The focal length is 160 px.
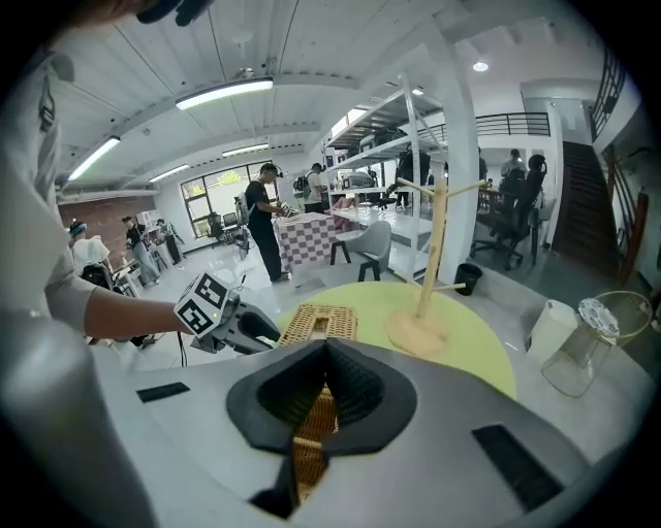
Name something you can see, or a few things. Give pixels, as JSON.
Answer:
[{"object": "box", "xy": [319, 323]}]

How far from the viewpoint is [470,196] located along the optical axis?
105.8cm

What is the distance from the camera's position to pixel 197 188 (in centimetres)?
387.6

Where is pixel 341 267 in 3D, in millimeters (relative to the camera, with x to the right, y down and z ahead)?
(94, 59, 1290)

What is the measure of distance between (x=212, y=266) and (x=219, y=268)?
35.8 cm

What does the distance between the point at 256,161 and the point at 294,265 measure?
4.497m

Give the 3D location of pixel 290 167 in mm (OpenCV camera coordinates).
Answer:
(-1305, -3095, 4660)

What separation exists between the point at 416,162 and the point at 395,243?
1421 mm

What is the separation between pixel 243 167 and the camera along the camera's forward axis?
4.151m

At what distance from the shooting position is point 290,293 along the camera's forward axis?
1.827m

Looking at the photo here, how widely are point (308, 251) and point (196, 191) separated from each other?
5073 mm

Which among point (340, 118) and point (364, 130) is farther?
point (340, 118)

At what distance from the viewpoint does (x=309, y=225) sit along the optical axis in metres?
1.642

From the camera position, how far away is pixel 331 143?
2.191 m

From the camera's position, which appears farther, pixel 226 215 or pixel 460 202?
pixel 226 215

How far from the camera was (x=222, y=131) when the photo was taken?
2345 millimetres

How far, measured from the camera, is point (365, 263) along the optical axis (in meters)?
0.878

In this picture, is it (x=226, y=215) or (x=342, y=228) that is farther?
(x=226, y=215)
